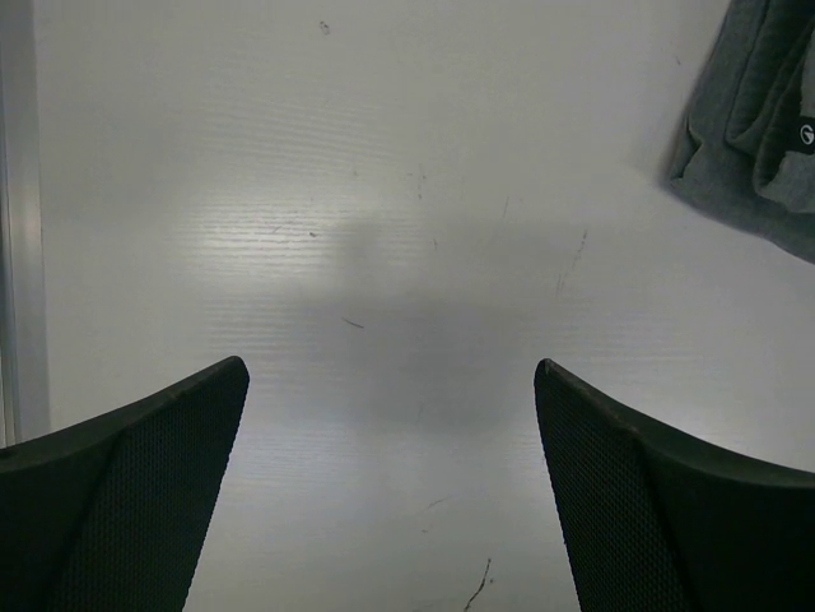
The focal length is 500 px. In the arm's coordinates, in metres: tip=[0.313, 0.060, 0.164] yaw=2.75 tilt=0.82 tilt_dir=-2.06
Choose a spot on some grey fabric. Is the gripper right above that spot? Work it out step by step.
Grey fabric: at (743, 109)
Going straight down, the gripper lands at: (371, 320)
Error right in the image ≈ 0.221 m
Error up in the image ≈ 0.127 m
Image right, in the arm's axes = (cos(yaw), sin(yaw)) = (cos(2.75), sin(2.75)) = (-0.924, 0.382)
Image up, in the arm's axes = (-sin(yaw), cos(yaw)) = (-0.382, -0.924)
Move = error right · image right + error up · image up = 0.221 · (-0.924, 0.382) + 0.127 · (-0.382, -0.924) = (-0.253, -0.033) m
Goal = tip + move = (0.313, 0.060) + (-0.253, -0.033) = (0.060, 0.027) m
Distance to move = √((-0.253)² + (-0.033)²) = 0.255 m
Lined up (within 0.02 m)? 0.255 ≥ 0.02, so no
